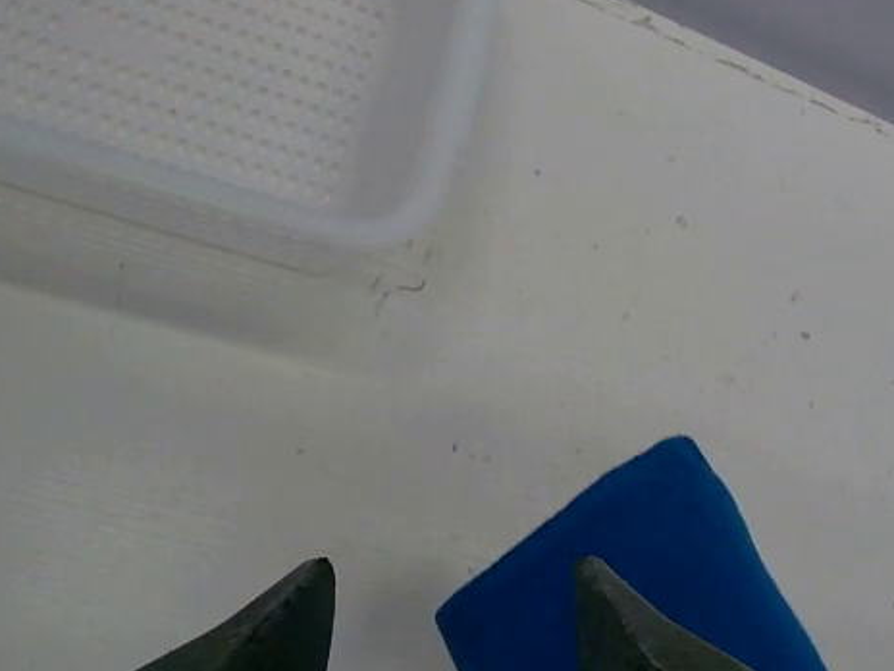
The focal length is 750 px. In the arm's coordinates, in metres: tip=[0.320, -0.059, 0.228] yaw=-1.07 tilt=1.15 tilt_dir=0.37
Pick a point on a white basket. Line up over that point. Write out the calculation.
White basket: at (280, 120)
Spot straight below the gripper: (341, 627)
Offset right in the image ≈ -0.049 m
Offset up in the image ≈ 0.264 m
Image right, in the arm's axes = (cos(yaw), sin(yaw)) = (cos(-1.07), sin(-1.07)) = (0.480, -0.877)
Image up, in the arm's axes = (-sin(yaw), cos(yaw)) = (0.877, 0.480)
Move = offset right * image right + offset up * image up = -0.049 * (0.480, -0.877) + 0.264 * (0.877, 0.480) = (0.208, 0.170) m
Target = tip + move = (0.320, -0.059) + (0.208, 0.170) = (0.528, 0.111) m
Distance to move = sqrt(0.208^2 + 0.170^2) = 0.269 m
Lined up to begin with (within 0.02 m)? 0.269 >= 0.02, so no
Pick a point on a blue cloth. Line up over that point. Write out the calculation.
Blue cloth: at (657, 517)
Spot straight below the gripper: (341, 627)
Offset right in the image ≈ 0.062 m
Offset up in the image ≈ 0.020 m
Image right, in the arm's axes = (cos(yaw), sin(yaw)) = (cos(-1.07), sin(-1.07)) = (0.480, -0.877)
Image up, in the arm's axes = (-sin(yaw), cos(yaw)) = (0.877, 0.480)
Move = offset right * image right + offset up * image up = 0.062 * (0.480, -0.877) + 0.020 * (0.877, 0.480) = (0.047, -0.045) m
Target = tip + move = (0.320, -0.059) + (0.047, -0.045) = (0.367, -0.104) m
Distance to move = sqrt(0.047^2 + (-0.045)^2) = 0.065 m
Lined up to begin with (within 0.02 m)? 0.065 >= 0.02, so no
